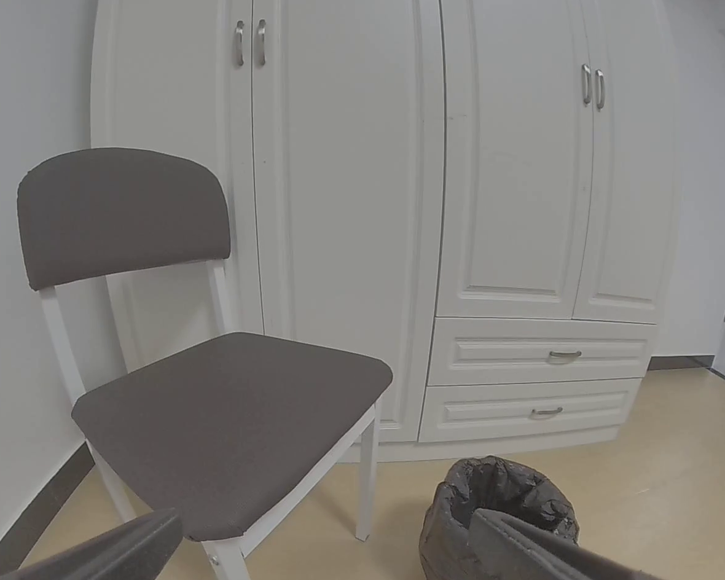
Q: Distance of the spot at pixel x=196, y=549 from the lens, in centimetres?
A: It's 48.6 cm away.
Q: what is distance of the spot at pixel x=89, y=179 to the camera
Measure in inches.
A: It's 14.7 in away.
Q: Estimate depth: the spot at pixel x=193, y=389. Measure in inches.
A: Roughly 15.1 in.
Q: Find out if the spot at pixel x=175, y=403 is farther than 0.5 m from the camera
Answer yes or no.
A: No.
